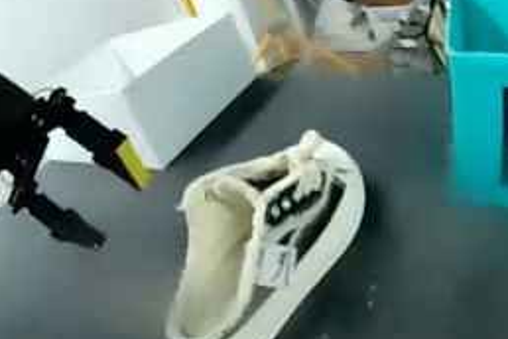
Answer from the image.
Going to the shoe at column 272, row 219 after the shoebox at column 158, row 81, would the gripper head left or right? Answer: right
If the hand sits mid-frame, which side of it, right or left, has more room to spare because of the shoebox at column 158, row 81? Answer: right
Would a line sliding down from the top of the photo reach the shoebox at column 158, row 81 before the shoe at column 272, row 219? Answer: yes
